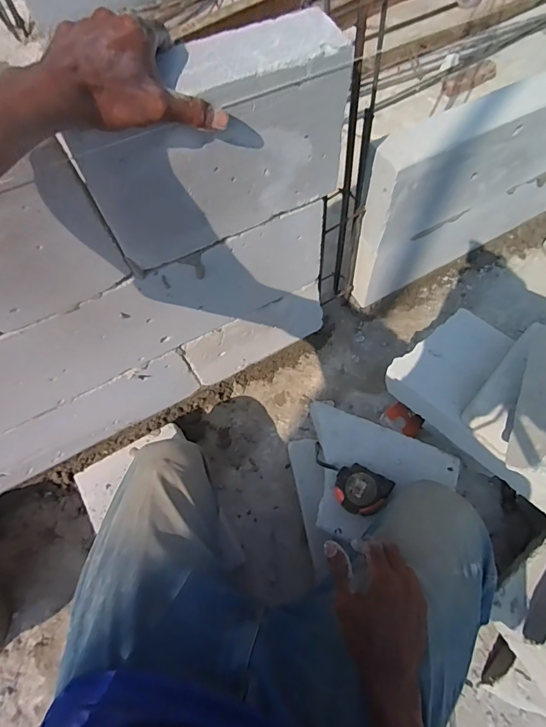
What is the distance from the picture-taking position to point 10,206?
40.7 cm

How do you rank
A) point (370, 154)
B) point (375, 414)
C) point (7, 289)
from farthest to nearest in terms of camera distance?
point (375, 414), point (370, 154), point (7, 289)

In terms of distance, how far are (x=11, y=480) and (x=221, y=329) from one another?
0.47m

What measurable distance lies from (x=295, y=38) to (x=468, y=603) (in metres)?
0.65

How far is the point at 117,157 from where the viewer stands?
1.345ft

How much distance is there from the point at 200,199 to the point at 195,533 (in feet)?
1.45

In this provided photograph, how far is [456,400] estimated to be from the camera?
685 millimetres

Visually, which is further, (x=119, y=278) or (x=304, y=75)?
(x=119, y=278)

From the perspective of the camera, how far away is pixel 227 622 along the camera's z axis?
21.11 inches

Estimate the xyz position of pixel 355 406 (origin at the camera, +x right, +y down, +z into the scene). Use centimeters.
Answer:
(18.2, 9.3, 91.4)

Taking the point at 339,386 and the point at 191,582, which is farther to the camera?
the point at 339,386

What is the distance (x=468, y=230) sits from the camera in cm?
90.7

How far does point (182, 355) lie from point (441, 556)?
0.51m

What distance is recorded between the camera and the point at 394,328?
984 mm

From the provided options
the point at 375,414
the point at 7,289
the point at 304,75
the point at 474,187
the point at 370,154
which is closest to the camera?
the point at 304,75

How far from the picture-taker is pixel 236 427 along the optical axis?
91.3 cm

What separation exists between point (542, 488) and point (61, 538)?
2.776 feet

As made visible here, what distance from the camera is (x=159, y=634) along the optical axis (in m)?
0.51

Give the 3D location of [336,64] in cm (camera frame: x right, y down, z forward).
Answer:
(6.7, -30.8, 43.1)

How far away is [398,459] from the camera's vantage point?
0.72 meters

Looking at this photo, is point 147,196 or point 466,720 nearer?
point 147,196

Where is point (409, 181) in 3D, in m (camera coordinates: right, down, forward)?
(0.221, -0.291, 0.661)

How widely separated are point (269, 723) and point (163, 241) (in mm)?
543
